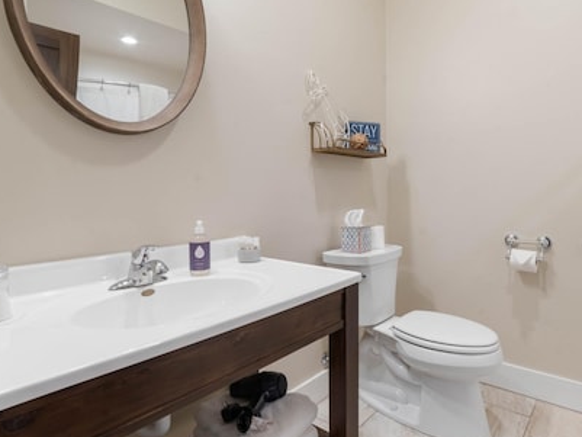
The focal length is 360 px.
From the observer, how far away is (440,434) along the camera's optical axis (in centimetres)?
148

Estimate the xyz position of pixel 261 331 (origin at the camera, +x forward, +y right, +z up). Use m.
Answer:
(0.85, -0.05, -0.25)

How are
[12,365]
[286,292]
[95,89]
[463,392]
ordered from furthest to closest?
[463,392], [95,89], [286,292], [12,365]

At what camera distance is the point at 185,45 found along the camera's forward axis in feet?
4.15

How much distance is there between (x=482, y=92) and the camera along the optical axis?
176 cm

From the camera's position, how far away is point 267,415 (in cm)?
111

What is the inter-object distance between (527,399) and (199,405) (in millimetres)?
1554

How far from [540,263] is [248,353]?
154cm

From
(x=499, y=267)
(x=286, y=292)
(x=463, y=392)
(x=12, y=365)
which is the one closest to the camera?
(x=12, y=365)

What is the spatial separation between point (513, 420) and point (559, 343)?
427 mm

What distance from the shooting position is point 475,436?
1.42 m

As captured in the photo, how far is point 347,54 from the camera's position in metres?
1.86

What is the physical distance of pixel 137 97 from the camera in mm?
1186

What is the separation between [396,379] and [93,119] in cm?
158

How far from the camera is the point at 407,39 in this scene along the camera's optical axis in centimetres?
205

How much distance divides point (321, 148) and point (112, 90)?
0.84 m

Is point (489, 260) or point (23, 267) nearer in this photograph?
point (23, 267)

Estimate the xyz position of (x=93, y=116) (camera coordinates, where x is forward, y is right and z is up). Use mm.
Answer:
(1089, -526, 285)

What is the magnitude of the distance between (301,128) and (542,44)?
1.25m

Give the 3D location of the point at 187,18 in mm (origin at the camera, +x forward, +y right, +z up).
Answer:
(1262, -333, 680)

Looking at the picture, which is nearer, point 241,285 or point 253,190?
point 241,285

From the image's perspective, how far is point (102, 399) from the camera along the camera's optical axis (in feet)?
2.11
